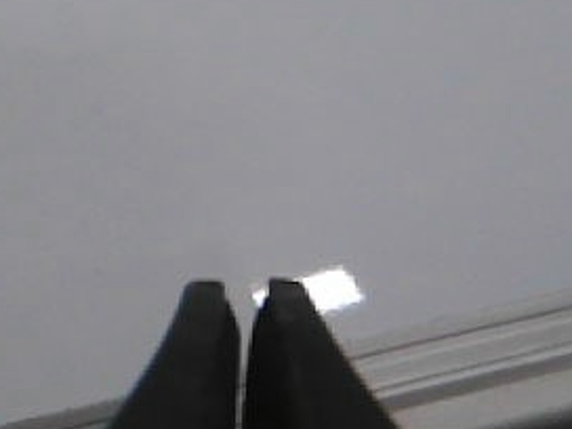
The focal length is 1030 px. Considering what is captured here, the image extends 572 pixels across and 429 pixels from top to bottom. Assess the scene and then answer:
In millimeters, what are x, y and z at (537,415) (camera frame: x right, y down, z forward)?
(35, 27, 153)

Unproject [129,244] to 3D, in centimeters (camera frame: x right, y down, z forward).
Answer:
(-2.3, 0.4, 15.5)

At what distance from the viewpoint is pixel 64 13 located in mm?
151

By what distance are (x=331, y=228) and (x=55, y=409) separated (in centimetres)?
4.8

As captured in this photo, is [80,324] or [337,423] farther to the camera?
[80,324]

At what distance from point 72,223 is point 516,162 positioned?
0.068m

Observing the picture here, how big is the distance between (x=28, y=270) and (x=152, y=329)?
0.020 metres

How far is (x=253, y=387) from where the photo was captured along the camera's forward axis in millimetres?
98

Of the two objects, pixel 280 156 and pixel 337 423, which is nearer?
pixel 337 423

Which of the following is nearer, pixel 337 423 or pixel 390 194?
pixel 337 423

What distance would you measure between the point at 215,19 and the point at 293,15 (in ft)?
0.039

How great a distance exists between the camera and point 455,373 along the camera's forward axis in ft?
0.518

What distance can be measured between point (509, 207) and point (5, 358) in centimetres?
7.8

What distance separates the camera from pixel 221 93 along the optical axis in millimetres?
155

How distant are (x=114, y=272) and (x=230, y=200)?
2.0 cm

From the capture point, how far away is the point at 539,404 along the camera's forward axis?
15.4 centimetres

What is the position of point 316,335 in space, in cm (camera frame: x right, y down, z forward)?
(0.3, 1.1, 10.1)

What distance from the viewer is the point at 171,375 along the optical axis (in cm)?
9.2

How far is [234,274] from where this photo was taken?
0.157m

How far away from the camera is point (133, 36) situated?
153 millimetres

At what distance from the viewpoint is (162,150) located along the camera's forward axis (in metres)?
0.154
